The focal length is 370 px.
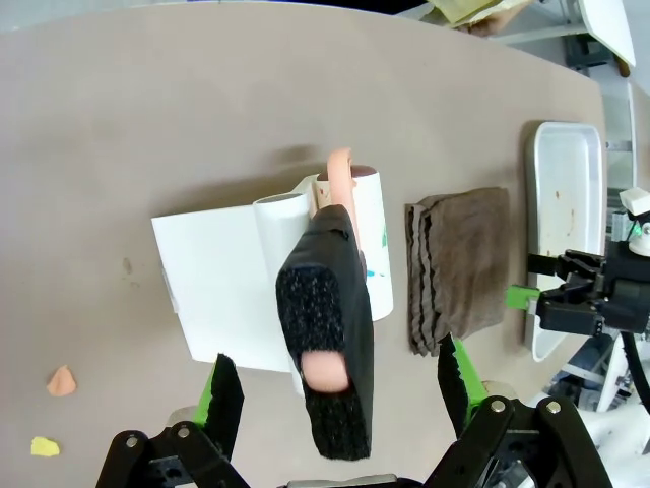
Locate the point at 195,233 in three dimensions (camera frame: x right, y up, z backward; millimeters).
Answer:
(-79, 17, -202)

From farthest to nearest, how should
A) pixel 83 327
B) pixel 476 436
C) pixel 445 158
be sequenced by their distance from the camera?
pixel 445 158 > pixel 83 327 > pixel 476 436

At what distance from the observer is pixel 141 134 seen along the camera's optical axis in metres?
0.200

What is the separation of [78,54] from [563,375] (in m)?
2.818

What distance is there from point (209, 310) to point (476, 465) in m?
0.185

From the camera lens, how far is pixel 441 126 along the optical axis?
1.102ft

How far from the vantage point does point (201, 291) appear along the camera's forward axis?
0.705 ft

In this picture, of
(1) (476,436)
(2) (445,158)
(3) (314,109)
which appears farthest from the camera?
(2) (445,158)

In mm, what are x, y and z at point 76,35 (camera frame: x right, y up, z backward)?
(-161, 144, -158)

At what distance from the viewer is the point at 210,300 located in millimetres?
214

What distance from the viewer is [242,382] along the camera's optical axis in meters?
0.271

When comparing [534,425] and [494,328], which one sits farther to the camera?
[494,328]

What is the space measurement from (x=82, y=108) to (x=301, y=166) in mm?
160

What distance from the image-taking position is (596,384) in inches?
73.12

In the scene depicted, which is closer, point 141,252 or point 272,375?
point 141,252

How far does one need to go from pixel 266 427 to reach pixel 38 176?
0.854 ft

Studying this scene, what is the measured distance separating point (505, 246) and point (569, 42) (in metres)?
3.611

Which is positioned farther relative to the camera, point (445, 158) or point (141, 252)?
point (445, 158)

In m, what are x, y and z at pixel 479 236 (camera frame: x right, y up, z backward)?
(0.166, 0.030, -0.389)

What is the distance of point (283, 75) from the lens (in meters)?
0.242

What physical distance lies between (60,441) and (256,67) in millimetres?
309

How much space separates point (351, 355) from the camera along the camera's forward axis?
12.0 cm

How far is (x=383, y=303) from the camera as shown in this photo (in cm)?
25.4
